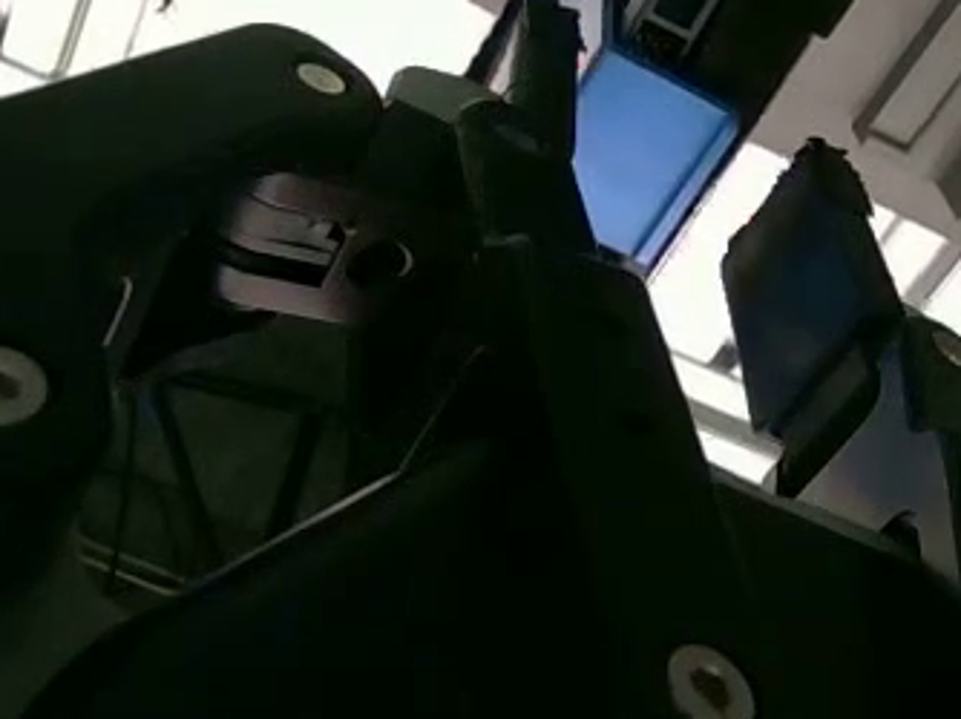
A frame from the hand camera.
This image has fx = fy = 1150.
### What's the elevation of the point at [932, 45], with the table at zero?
1.6 cm

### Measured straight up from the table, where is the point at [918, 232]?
0.0 cm

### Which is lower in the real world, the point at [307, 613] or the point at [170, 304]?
The point at [170, 304]

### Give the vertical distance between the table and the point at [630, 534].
24.5 cm

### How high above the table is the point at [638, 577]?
24.8 cm

